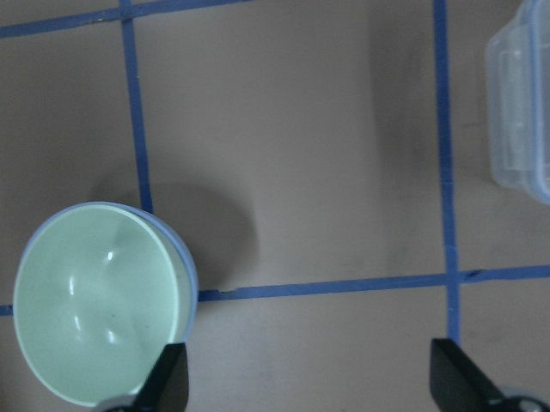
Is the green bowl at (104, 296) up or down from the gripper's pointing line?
down
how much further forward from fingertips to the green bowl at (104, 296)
17.2 centimetres
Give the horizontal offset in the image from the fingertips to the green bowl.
left 15.7 centimetres
